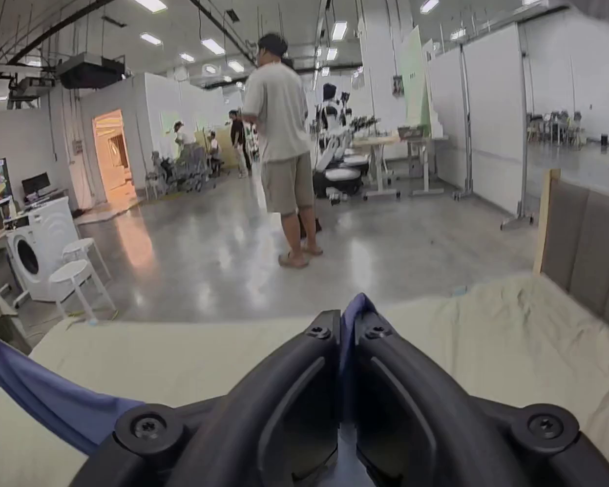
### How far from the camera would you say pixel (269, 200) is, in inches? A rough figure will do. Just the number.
74

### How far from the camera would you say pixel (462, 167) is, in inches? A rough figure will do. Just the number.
114

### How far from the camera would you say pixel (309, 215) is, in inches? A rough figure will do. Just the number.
84

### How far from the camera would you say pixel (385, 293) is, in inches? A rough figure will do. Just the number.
64

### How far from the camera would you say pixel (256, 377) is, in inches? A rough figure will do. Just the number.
3

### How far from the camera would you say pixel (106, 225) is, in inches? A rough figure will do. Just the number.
169

